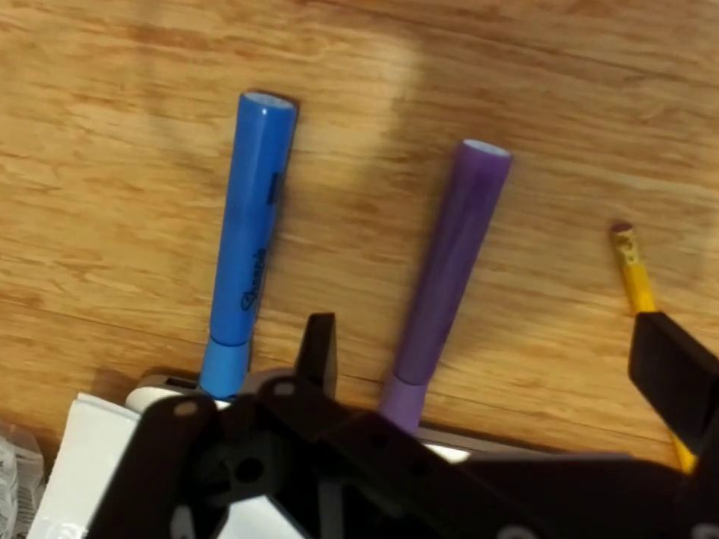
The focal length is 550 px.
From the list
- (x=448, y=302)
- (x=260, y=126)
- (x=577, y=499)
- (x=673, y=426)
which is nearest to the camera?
(x=577, y=499)

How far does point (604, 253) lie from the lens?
19.7cm

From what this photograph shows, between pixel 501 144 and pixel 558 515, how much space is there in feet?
0.435

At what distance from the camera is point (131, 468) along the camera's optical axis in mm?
93

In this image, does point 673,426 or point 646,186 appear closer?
point 673,426

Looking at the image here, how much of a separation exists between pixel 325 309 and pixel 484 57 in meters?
0.109

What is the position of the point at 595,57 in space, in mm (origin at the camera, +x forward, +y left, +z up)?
(172, -75, 67)

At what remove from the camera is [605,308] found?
205 millimetres

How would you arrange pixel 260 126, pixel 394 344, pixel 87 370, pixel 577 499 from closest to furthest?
pixel 577 499, pixel 260 126, pixel 394 344, pixel 87 370

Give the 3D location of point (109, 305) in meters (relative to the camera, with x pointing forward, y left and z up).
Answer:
(0.229, 0.102, -0.015)

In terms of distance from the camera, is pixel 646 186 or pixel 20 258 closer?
pixel 646 186

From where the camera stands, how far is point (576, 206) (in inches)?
7.53

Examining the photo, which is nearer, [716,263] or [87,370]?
[716,263]

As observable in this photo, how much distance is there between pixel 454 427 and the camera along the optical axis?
235 millimetres

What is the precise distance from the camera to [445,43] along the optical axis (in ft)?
0.574

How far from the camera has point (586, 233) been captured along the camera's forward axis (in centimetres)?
19.5

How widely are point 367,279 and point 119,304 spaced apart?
0.337 feet

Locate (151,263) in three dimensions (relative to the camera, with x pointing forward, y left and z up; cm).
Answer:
(21.9, 8.1, 0.2)

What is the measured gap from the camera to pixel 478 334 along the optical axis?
8.51 inches

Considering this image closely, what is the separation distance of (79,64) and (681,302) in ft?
0.754

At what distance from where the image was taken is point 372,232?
0.204 metres

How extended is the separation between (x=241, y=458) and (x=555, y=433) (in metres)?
0.161
